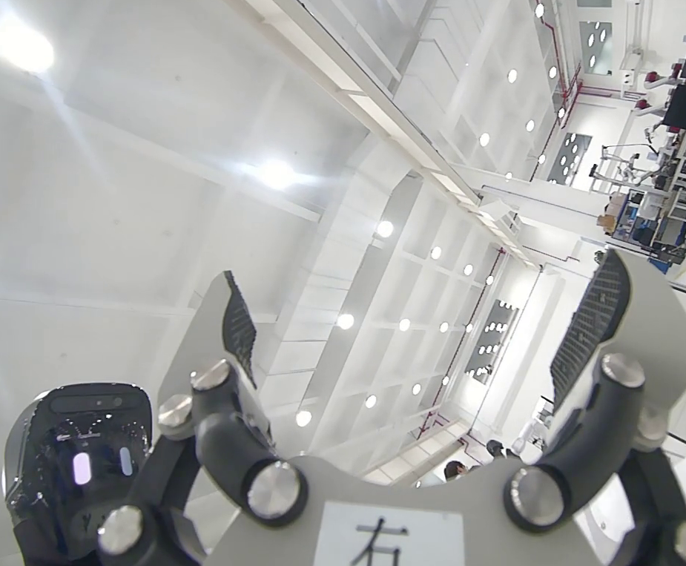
What's the camera's distance to point x=150, y=317? No need to be exact. Tell me briefly.
About 4.1 m from the camera.
How far apart are point x=450, y=308 and point x=377, y=28 in real space, point to point? No need to be exact. Tell me briefly.
Roughly 4.9 m.
what depth is point x=377, y=28 at
No need to be exact. Tell me briefly.
About 4.3 m from the camera.
what's the real distance point x=150, y=317 to point x=134, y=140
No need to be exact. Tell me briefly.
The distance is about 1.9 m.
Along the viewing direction, how far away is point x=173, y=270? No need to be exact. Tell me briefly.
Approximately 4.1 m.
Is point x=500, y=377 at less than 3 m from the camera? Yes or no?
No
